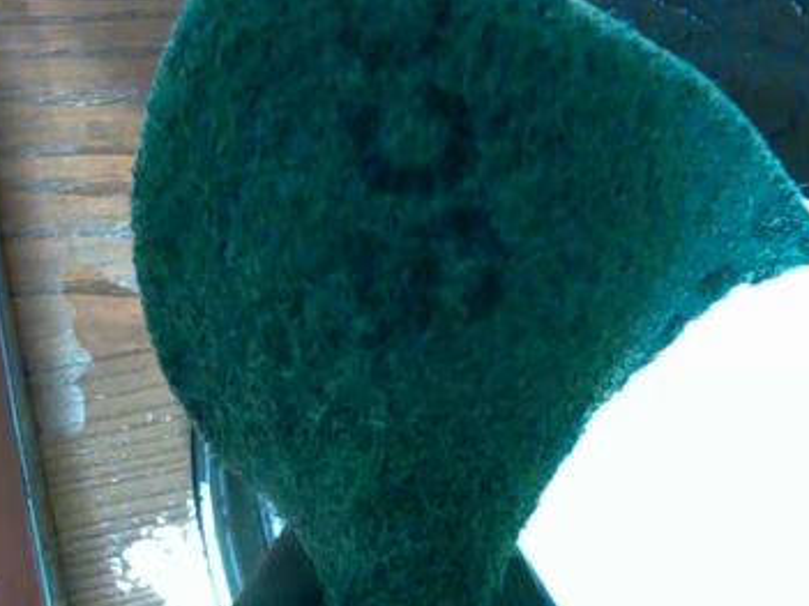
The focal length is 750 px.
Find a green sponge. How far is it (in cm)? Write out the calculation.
Position in the image: (459, 192)
Opposite edges: (208, 439), (600, 13)
Size in the image = √((600 − 208)² + (439 − 13)²) = 579 px
Physical size ≈ 5.3 cm
Distance from the camera = focal length × physical size ÷ size in the image = 750 × 5.3 ÷ 579 = 6.9 cm
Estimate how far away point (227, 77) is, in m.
0.067
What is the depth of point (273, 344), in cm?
6.7
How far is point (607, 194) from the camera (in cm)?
6.5
